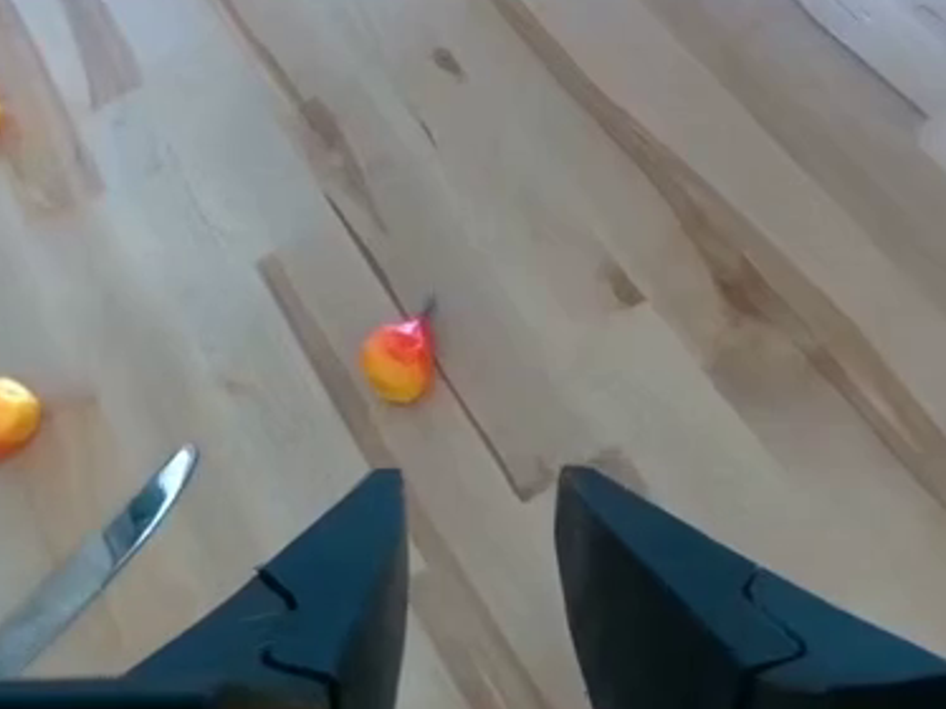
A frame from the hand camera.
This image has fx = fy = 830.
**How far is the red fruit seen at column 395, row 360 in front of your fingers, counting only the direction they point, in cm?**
20.7 cm.

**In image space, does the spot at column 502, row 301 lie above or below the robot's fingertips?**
Above.

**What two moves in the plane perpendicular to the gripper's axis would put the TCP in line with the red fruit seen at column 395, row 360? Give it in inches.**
0.8 in to the left, 2.1 in down.

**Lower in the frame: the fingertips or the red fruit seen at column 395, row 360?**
The fingertips.

